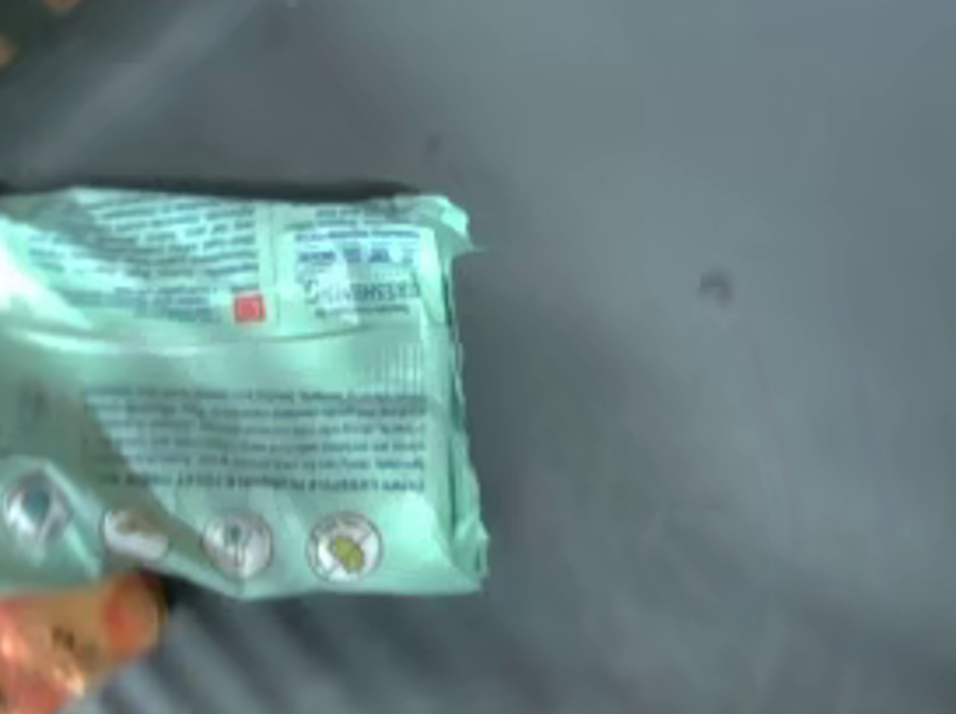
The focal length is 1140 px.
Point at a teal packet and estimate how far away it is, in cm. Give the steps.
Location: (134, 376)
Edge pixels: (132, 195), (134, 566)
Apparent span = sqrt((134 - 132)**2 + (566 - 195)**2) = 371 px
Actual span ~ 6.4 cm
Distance = focal length * actual span / apparent span = 1140 * 6.4 / 371 = 19.7 cm
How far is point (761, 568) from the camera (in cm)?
22.3
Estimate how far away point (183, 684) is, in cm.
23.5
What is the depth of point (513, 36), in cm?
21.9
